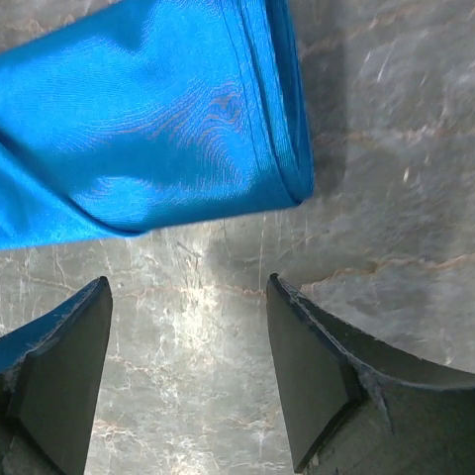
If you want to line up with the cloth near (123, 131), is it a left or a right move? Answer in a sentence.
With respect to the fingers, the cloth is located on the left.
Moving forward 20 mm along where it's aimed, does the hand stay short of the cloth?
Yes
